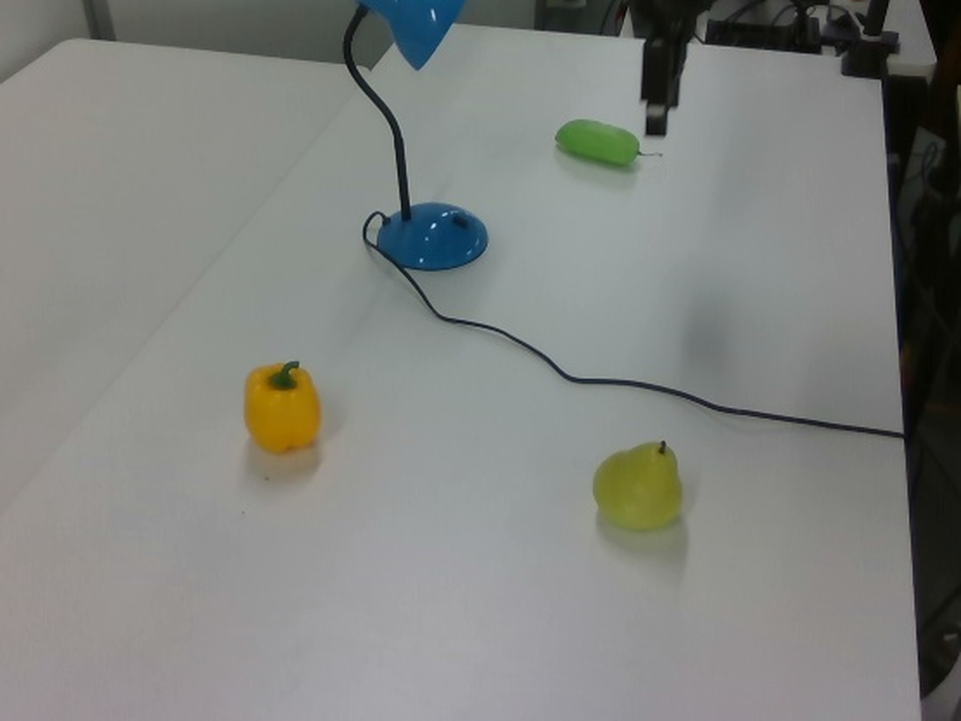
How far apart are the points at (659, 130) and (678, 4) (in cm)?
12.4
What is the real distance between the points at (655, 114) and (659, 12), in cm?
9.9
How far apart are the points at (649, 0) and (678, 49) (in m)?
0.06
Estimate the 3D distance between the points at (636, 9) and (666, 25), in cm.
3.4
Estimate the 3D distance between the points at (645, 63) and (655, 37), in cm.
3.5
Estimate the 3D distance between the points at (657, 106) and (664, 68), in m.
0.05
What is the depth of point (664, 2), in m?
1.01
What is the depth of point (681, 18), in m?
1.02
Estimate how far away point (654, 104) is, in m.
1.03
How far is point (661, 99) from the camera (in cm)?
102.7
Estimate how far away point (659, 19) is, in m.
1.02
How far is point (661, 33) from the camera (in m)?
1.03
